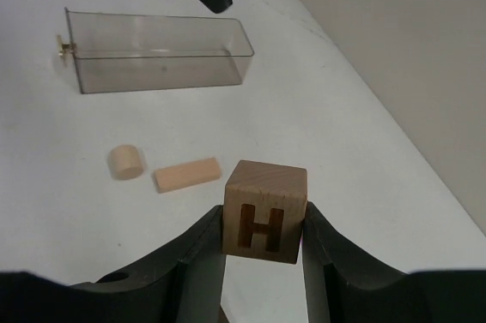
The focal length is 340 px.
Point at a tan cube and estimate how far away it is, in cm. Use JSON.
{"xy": [266, 194], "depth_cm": 12.1}
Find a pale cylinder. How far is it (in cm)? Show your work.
Pixel: (126, 164)
Endpoints: (122, 146), (130, 178)
Size in pixels = sqrt((130 - 122)^2 + (178 - 146)^2) = 33 px
Physical size: about 3.7 cm
Depth = focal length * physical size / size in pixels = 340 * 3.7 / 33 = 38.1 cm
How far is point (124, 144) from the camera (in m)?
0.404
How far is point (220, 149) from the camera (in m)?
0.446
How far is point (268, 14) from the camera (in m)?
0.638
